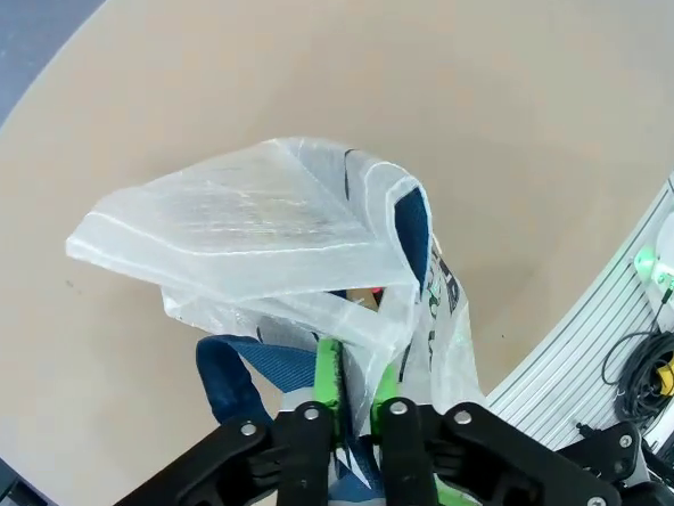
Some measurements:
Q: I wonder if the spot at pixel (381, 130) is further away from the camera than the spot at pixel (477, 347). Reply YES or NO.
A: NO
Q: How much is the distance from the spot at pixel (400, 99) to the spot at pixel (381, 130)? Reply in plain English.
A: About 35 mm.
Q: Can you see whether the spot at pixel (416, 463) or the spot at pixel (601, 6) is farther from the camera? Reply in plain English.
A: The spot at pixel (601, 6) lies farther out.
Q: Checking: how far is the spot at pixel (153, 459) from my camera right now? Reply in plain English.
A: Approximately 410 mm.
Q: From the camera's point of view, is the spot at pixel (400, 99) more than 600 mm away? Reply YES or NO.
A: NO
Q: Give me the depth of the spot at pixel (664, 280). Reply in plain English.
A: 627 mm from the camera.
